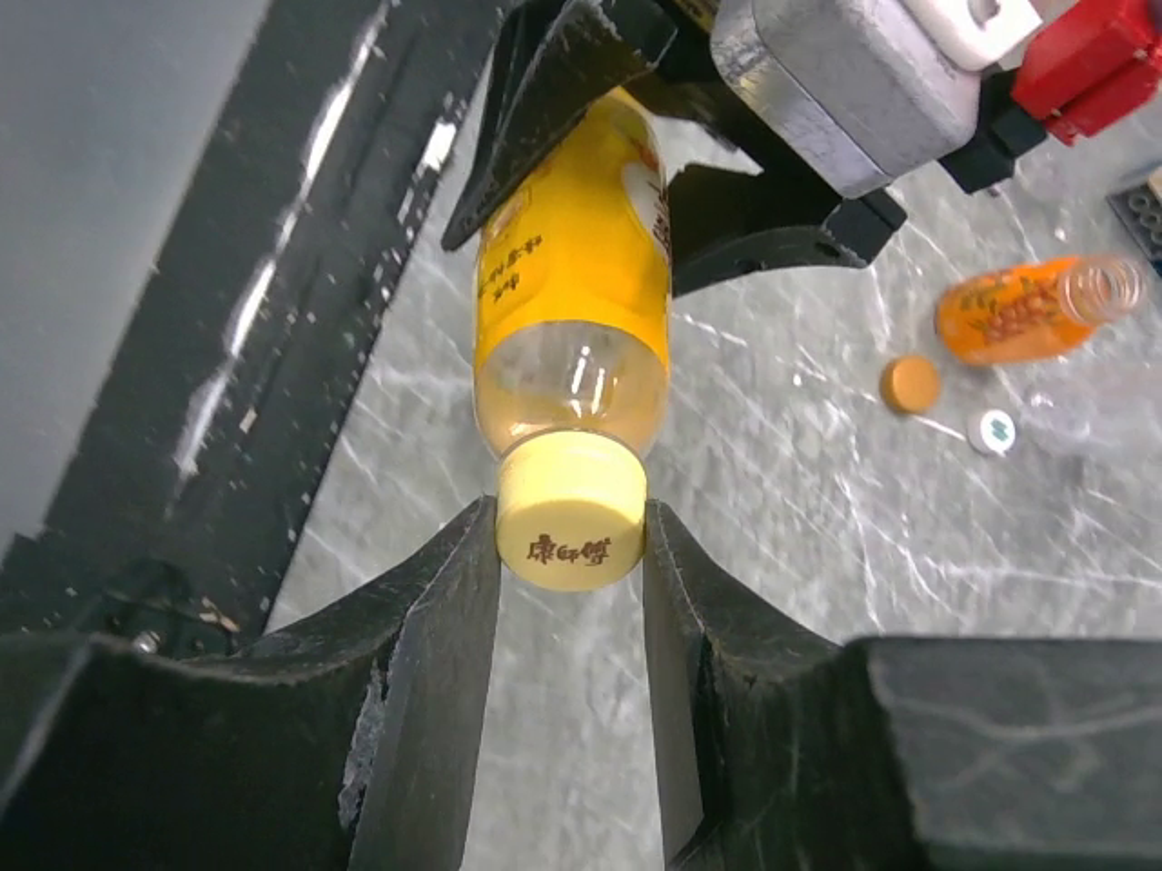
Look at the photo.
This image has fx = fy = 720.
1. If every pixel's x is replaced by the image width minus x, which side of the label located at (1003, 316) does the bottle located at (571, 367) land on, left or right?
right
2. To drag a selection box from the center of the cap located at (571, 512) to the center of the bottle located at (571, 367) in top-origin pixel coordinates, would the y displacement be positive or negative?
negative
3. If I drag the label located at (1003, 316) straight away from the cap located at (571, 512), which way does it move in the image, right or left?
right
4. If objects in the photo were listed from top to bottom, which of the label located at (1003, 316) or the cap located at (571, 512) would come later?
the cap
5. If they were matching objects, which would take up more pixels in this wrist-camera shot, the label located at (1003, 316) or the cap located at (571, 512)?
the cap
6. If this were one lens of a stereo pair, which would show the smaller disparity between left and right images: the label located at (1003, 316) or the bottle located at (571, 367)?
the label
